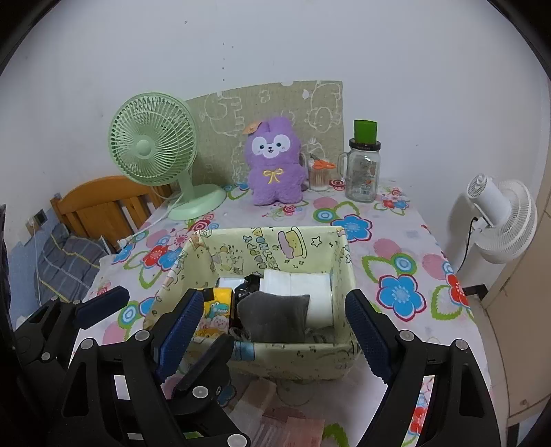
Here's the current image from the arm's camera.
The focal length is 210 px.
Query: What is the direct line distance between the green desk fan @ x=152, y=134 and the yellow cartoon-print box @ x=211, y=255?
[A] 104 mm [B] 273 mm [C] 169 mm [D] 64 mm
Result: B
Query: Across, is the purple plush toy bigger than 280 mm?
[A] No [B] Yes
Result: A
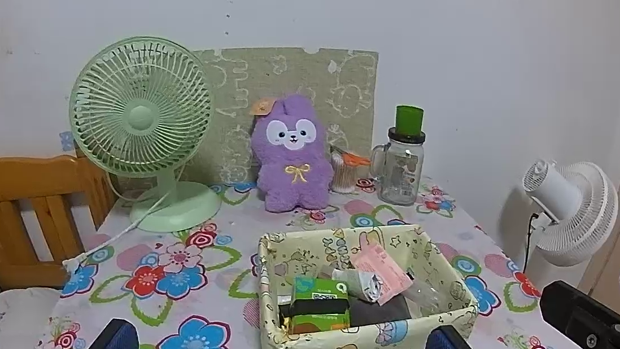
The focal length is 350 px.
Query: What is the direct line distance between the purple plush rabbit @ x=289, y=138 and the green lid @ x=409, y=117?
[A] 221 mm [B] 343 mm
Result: A
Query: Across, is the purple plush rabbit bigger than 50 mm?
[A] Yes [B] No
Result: A
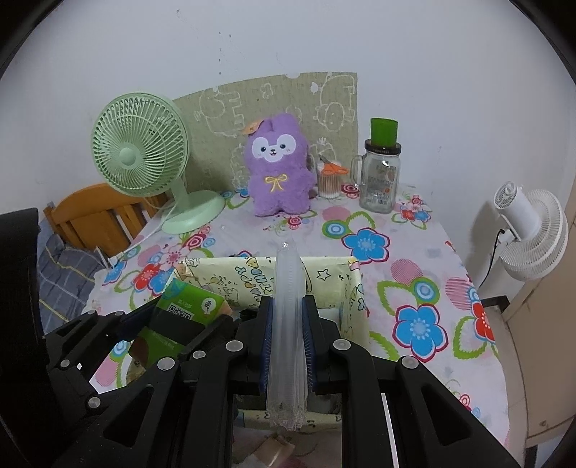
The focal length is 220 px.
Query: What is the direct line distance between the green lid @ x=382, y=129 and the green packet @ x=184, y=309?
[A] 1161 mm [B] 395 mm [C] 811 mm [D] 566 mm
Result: B
